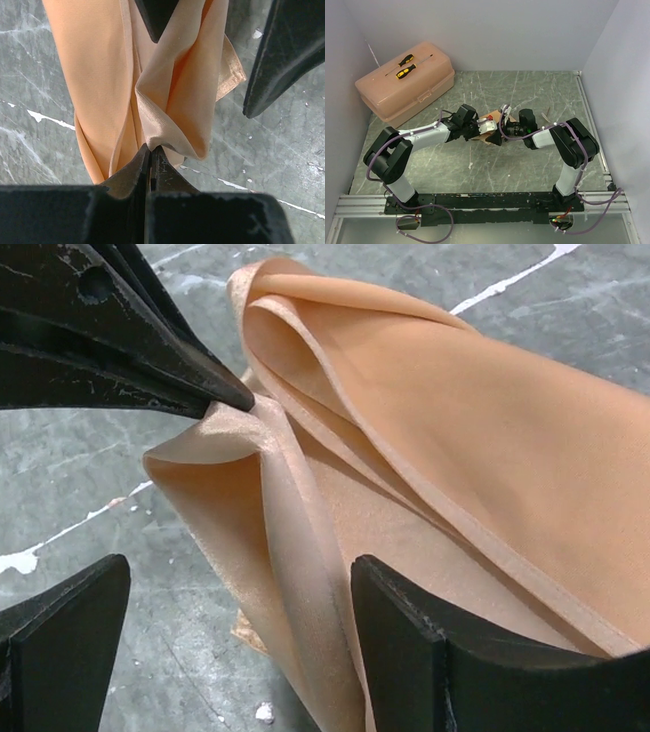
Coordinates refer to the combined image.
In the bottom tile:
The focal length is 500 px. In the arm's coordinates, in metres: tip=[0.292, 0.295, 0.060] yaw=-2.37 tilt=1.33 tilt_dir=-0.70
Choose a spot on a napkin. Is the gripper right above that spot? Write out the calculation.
Napkin: at (507, 461)
Where the gripper would land: (291, 605)
Offset right in the picture ≈ 0.084 m
Offset up in the picture ≈ 0.040 m
Picture right, in the arm's axes = (cos(yaw), sin(yaw)) = (cos(-2.37), sin(-2.37)) = (-0.717, -0.697)
Picture up, in the arm's axes = (-sin(yaw), cos(yaw)) = (0.697, -0.717)
Move = offset right × picture right + offset up × picture up = 0.084 × (-0.717, -0.697) + 0.040 × (0.697, -0.717) = (-0.032, -0.087) m
Goal = tip + move = (0.292, 0.295) + (-0.032, -0.087) = (0.260, 0.208) m
Distance to move = √((-0.032)² + (-0.087)²) = 0.093 m
Lined up (within 0.02 m)? 0.093 ≥ 0.02, so no
